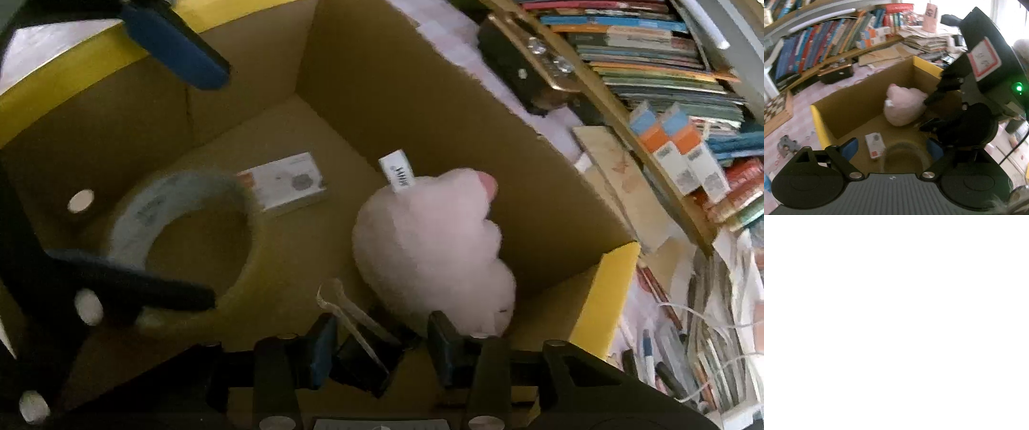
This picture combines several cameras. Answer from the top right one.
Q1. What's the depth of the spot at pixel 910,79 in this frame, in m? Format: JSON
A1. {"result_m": 0.282}

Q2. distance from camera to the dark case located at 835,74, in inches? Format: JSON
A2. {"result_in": 15.4}

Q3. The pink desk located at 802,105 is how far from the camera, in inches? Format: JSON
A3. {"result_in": 13.8}

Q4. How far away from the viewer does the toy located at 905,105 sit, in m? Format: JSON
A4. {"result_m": 0.223}

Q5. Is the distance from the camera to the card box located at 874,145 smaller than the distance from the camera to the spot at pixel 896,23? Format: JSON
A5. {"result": true}

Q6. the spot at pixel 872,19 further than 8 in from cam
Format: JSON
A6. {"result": true}

